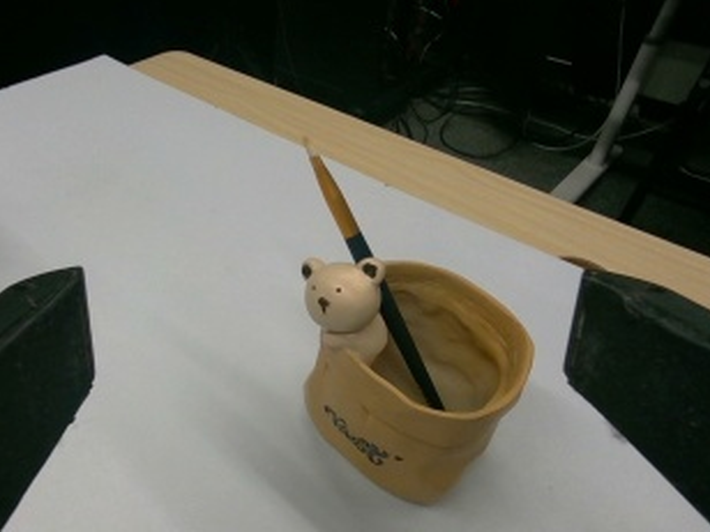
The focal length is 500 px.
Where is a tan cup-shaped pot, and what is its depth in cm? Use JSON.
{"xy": [409, 445], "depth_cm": 18.2}
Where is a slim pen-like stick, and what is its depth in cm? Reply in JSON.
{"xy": [399, 325], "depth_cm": 22.0}
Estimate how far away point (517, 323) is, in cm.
19.0
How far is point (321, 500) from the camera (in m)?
0.218
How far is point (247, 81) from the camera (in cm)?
57.3
